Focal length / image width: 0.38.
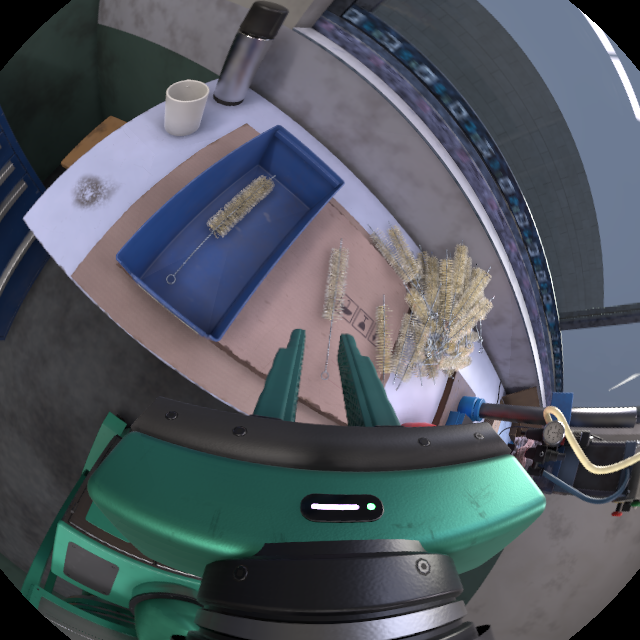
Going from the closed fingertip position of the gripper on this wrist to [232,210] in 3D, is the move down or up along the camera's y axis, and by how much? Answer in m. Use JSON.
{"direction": "up", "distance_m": 0.189}

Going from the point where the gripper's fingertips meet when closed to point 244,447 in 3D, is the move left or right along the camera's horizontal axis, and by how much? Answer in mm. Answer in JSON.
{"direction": "left", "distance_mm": 23}

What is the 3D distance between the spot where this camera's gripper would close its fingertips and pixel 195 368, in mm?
228

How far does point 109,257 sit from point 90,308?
2.734 feet

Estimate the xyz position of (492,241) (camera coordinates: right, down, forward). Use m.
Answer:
(0.438, -0.199, 0.490)

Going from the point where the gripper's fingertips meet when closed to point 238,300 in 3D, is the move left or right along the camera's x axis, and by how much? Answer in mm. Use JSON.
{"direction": "left", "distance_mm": 111}

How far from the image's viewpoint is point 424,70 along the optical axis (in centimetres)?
28.4

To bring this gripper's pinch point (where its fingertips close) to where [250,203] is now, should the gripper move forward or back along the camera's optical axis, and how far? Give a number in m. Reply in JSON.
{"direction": "forward", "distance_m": 0.140}

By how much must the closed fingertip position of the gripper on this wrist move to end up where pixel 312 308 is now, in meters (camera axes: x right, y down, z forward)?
(-0.015, -0.041, 0.218)

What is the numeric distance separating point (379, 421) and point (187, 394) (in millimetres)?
1088

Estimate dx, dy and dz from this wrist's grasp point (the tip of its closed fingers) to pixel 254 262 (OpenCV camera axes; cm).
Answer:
(-10.6, -11.3, 16.6)

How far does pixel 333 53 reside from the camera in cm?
28.1

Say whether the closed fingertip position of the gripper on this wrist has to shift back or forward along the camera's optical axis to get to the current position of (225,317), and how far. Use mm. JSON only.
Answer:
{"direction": "forward", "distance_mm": 103}

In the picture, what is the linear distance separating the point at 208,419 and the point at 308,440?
32 millimetres

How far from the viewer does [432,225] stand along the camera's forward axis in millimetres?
568

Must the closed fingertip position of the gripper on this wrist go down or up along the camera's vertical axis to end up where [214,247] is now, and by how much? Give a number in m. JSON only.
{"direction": "up", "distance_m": 0.133}

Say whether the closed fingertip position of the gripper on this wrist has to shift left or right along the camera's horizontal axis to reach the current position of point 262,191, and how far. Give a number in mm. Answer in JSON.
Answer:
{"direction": "left", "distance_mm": 100}

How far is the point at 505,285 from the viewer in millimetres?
570

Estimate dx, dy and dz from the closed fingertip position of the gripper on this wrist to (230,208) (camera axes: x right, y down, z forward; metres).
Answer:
(-0.141, -0.195, 0.130)

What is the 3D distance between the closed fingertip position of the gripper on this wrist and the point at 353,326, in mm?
269
